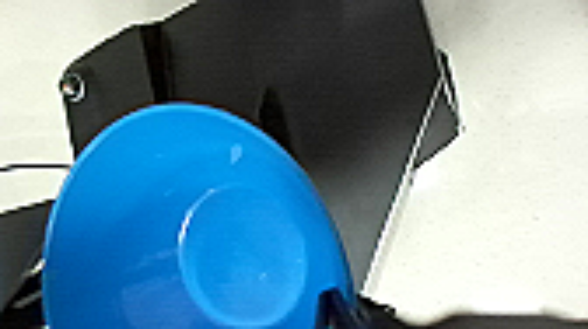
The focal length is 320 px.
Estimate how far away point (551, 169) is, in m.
0.595
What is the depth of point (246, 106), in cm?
49.2
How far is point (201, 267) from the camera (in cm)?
17.8
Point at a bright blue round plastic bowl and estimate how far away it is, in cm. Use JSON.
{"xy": [194, 246], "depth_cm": 18.0}
